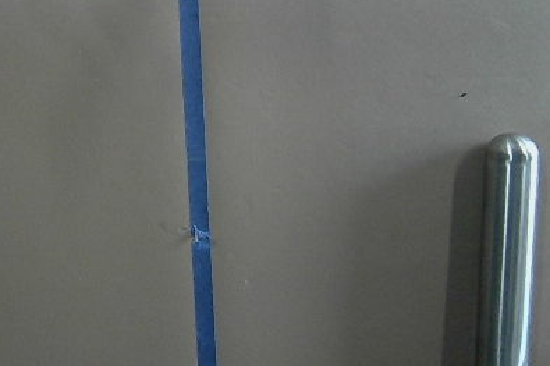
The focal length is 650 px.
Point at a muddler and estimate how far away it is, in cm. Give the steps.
Position in the image: (493, 287)
Endpoints: (482, 278), (535, 281)
Size in pixels = sqrt((535 - 482)^2 + (281 - 278)^2) = 53 px
Real size ≈ 2.6 cm
Depth = focal length * real size / size in pixels = 650 * 2.6 / 53 = 31.9 cm
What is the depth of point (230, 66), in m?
0.324
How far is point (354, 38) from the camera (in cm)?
32.3
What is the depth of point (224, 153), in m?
0.329
